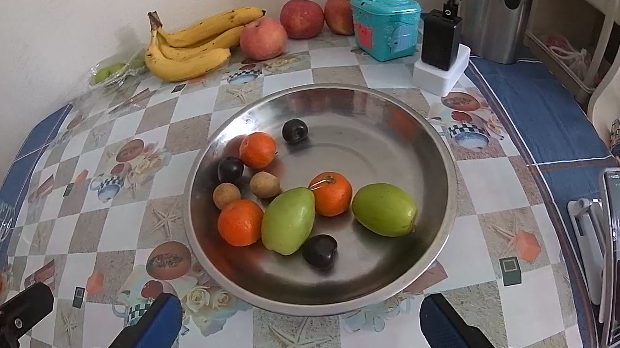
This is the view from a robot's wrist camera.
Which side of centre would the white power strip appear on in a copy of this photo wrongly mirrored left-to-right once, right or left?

left

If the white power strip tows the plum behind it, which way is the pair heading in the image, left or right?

right

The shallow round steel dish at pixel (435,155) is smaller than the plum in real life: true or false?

false

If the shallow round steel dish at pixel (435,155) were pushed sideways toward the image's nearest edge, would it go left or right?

right

